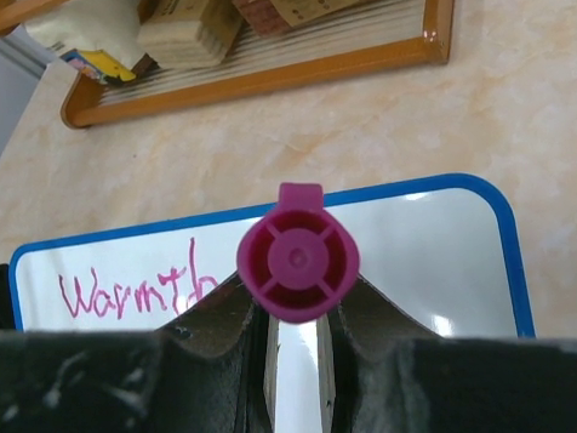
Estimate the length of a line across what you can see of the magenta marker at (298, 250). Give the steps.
Physical span: about 1.7 cm
Edges: (245, 284), (341, 225)
Apparent span = sqrt((341 - 245)^2 + (284 - 225)^2) = 113 px
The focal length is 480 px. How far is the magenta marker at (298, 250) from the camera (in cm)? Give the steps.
Distance from the camera = focal length * physical span / apparent span = 480 * 1.7 / 113 = 7.2 cm
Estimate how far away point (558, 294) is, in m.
0.270
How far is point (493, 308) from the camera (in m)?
0.175
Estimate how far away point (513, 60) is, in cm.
35.9
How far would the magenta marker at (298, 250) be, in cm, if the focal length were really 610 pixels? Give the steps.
Distance from the camera = focal length * physical span / apparent span = 610 * 1.7 / 113 = 9.2 cm
